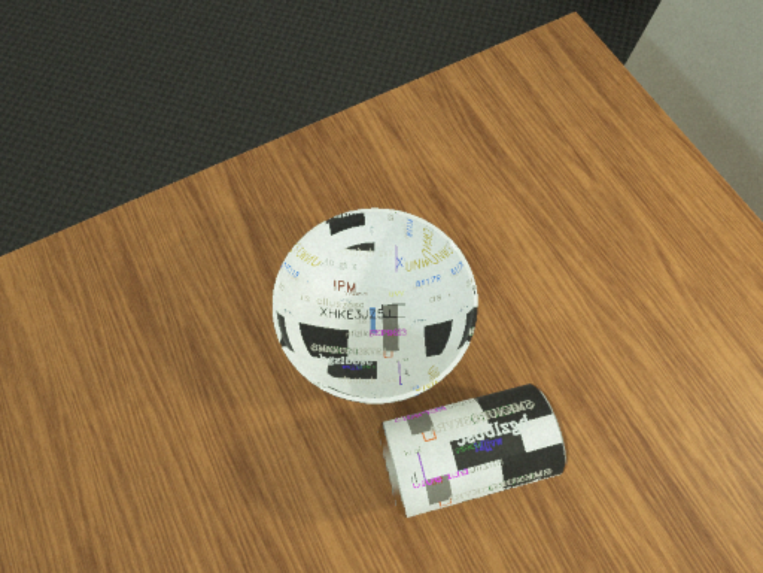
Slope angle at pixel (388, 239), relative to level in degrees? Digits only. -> 52
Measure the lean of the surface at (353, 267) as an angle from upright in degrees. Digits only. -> 54
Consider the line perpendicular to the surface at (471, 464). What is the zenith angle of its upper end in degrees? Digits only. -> 20
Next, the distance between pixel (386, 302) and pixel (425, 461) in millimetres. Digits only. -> 150
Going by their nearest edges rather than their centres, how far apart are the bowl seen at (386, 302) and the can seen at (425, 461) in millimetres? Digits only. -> 12
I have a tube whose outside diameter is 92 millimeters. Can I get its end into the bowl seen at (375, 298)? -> yes
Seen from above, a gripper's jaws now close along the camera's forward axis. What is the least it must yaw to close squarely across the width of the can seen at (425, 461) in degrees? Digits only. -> 14
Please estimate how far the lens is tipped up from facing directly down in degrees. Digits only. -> 21
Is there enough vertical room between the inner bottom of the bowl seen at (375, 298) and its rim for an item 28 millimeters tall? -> yes
